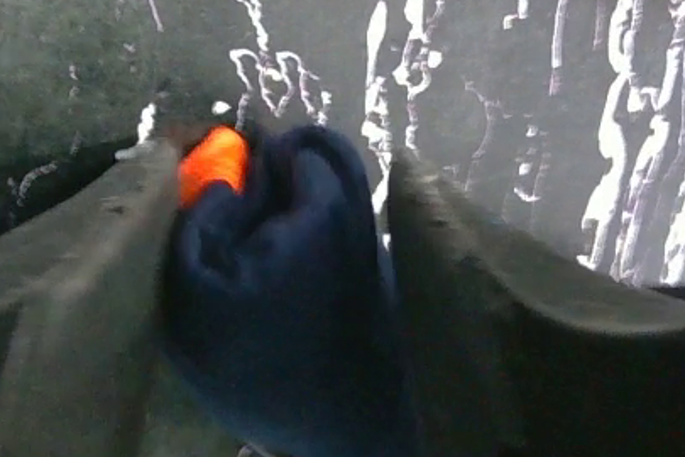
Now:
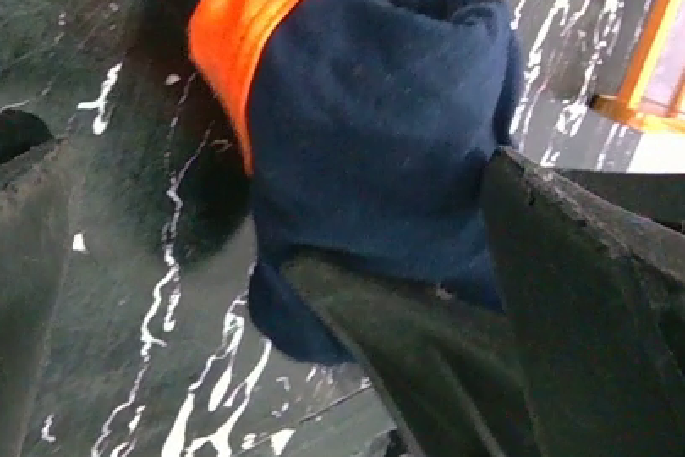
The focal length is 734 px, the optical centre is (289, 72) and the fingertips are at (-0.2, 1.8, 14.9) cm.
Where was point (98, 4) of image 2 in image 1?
[111, 47]
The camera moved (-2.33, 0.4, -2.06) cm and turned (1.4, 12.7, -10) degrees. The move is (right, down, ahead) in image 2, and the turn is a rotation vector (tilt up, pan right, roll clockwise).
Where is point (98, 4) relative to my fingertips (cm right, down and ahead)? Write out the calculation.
In image 1: (111, 47)
Lens distortion: small
Without the rotation = (111, 47) rotated by (-1.4, -12.7, 10) degrees = (-67, 16)
Shift in x = -67 − 98 = -165 px
Pixels from centre = -67 − 289 = -356 px
Depth = (focal length × move right − pixels from centre × move ahead) ÷ shift = (734 × (-2.33) − (-356) × (-2.06)) ÷ (-165) = (-1710.22 − 733.36) ÷ (-165) = -2443.58 ÷ (-165) = 14.8 cm
Right of the camera = (x − centre x) × depth ÷ focal length = (98 − 289) × 14.8 ÷ 734 = -3.9 cm
Down from the camera = (y − centre y) × depth ÷ focal length = (4 − 72) × 14.8 ÷ 734 = -1.4 cm
Offset = (right, down, depth) − fingertips = (-3.9, -1.4, 14.8) − (-0.2, 1.8, 14.9) = (-3.7, -3.2, -0.1) cm
Between the fingers? no
